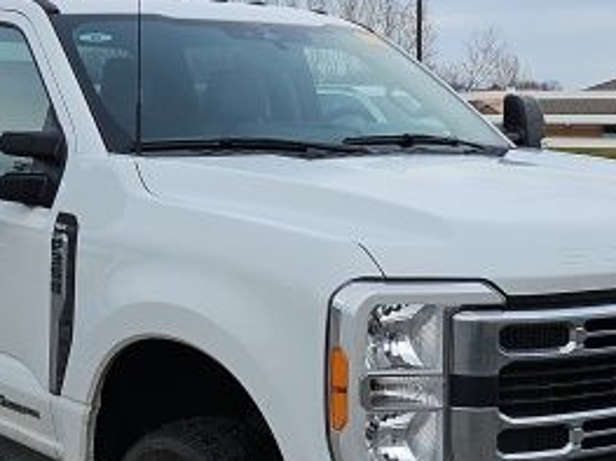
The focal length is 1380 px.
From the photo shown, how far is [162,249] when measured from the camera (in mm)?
3691

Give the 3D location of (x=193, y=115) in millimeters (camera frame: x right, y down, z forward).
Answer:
(-366, -365, 4438)

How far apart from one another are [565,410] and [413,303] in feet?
1.49

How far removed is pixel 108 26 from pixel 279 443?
1.93 metres

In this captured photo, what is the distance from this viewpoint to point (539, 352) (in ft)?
10.2

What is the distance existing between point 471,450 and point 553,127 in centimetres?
2818

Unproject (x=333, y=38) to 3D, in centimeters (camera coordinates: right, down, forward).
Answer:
(10, -74, 535)

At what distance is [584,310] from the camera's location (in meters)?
3.15

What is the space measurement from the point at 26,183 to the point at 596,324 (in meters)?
1.86

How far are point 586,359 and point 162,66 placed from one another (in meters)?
2.00

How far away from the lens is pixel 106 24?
467 cm

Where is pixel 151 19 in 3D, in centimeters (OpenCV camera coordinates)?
(-54, -73, 483)

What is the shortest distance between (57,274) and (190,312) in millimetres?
727

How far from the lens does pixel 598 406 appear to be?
3.21m

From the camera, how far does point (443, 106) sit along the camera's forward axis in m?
5.27

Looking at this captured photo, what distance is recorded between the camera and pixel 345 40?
540 cm

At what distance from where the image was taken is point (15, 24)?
4.74m

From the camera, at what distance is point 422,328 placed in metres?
3.07
